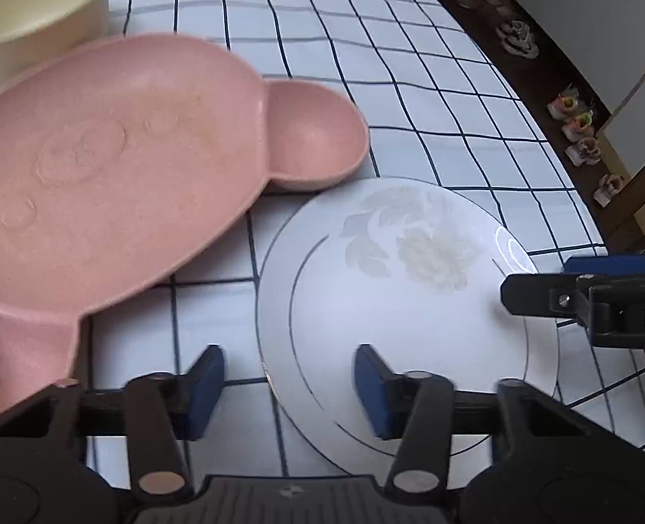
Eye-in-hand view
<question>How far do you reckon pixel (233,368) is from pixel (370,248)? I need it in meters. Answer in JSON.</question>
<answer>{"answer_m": 0.09}</answer>
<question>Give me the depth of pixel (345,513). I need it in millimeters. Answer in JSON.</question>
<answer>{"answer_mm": 54}</answer>
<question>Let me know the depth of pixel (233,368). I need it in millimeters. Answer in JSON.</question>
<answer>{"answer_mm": 176}</answer>
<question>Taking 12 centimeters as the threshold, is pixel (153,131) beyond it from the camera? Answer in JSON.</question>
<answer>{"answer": true}</answer>
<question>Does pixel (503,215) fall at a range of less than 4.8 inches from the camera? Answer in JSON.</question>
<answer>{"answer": false}</answer>
